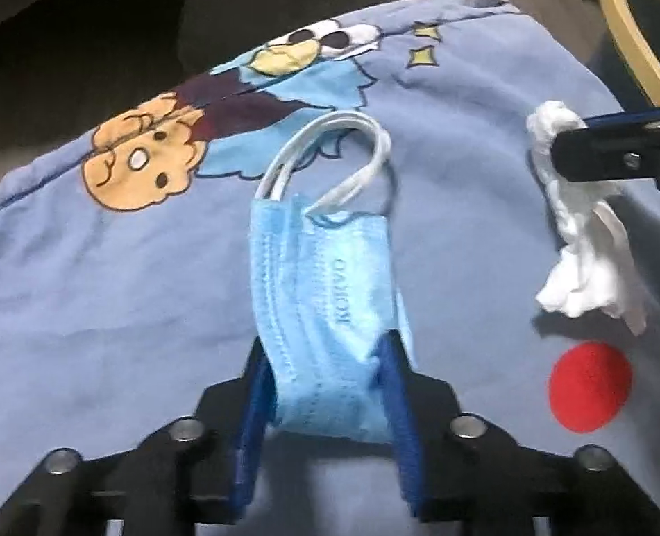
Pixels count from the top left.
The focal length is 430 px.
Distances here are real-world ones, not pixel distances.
Tell me the distance between the spot at pixel (286, 376) and the spot at pixel (393, 516). Answer in a sentence. Answer: The segment joining the spot at pixel (286, 376) and the spot at pixel (393, 516) has a length of 6.7 centimetres.
Quick one: the spot at pixel (191, 229) nearer the lens than the spot at pixel (393, 516)? Answer: Nope
Distance of the spot at pixel (582, 390) from the lens? Tell me briefly. Answer: The depth of the spot at pixel (582, 390) is 13.9 centimetres.
Estimate the distance that separates the spot at pixel (413, 293) and the spot at pixel (582, 390). Answer in a sentence. Answer: The spot at pixel (582, 390) lies at a distance from the spot at pixel (413, 293) of about 7.8 centimetres.
Work out how far the spot at pixel (286, 376) is from the camera's viewpoint. Answer in a sentence. Answer: The z-distance from the camera to the spot at pixel (286, 376) is 10.8 centimetres.
Report the depth value at the spot at pixel (413, 293). Answer in a sentence. Answer: In camera coordinates, the spot at pixel (413, 293) has a depth of 14.8 centimetres.
